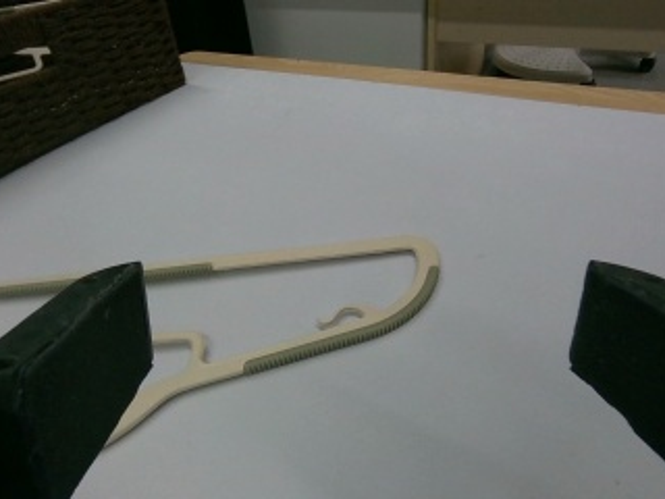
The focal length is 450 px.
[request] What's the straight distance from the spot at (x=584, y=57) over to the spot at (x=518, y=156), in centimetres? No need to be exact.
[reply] roughly 177 centimeters
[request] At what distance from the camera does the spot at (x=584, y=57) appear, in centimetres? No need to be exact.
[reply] roughly 175 centimeters
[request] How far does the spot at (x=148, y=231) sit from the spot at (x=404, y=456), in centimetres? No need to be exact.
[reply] roughly 23 centimeters
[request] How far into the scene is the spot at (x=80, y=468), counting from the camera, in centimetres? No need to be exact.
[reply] roughly 7 centimeters
